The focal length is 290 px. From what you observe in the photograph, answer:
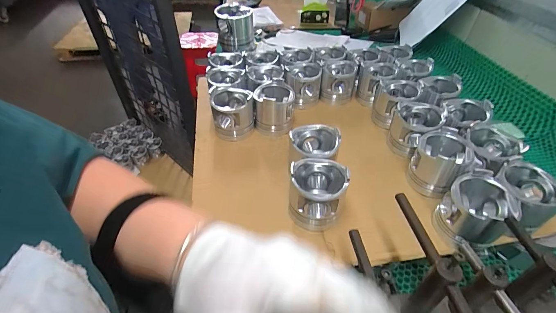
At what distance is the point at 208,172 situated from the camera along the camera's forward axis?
0.580 metres

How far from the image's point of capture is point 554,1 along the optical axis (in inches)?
34.92

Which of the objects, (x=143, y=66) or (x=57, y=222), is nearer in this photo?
(x=57, y=222)

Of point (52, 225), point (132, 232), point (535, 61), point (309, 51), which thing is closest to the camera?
point (52, 225)

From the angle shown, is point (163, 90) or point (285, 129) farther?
point (163, 90)

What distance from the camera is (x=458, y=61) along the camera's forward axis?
3.515ft

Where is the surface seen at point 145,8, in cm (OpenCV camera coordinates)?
(-48.0, -53.6, 104.0)

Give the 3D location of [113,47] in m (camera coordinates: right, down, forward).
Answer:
(-0.828, -0.548, 1.441)

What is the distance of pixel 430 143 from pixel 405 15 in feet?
3.570

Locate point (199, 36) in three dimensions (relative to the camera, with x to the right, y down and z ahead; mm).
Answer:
(-579, -880, 2109)

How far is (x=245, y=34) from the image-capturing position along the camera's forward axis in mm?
909

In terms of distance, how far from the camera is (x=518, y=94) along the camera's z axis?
0.869 meters

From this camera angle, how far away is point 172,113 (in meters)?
1.333

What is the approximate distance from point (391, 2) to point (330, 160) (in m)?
1.199

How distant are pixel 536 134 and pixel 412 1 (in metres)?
0.820

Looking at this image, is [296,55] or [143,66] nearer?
[296,55]

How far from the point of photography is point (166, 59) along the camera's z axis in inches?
42.82

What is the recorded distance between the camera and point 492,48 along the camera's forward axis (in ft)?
3.522

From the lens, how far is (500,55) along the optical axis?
42.02 inches

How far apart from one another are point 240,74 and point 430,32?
2.871 feet

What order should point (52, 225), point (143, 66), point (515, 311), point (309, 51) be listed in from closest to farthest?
point (52, 225)
point (515, 311)
point (309, 51)
point (143, 66)

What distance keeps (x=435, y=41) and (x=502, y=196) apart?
933 mm
